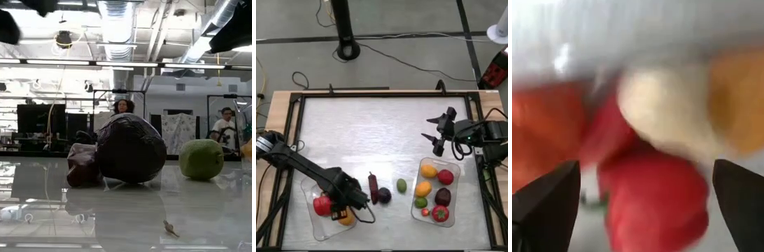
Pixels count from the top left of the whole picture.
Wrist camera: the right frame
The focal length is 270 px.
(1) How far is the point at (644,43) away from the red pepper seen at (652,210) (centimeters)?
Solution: 11.5 centimeters
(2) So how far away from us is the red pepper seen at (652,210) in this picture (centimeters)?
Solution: 17.2 centimeters
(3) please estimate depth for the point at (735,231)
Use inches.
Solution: 3.6 inches
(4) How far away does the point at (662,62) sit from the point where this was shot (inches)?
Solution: 7.8 inches
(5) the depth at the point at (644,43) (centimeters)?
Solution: 19.0 centimeters
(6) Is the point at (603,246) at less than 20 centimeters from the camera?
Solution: no
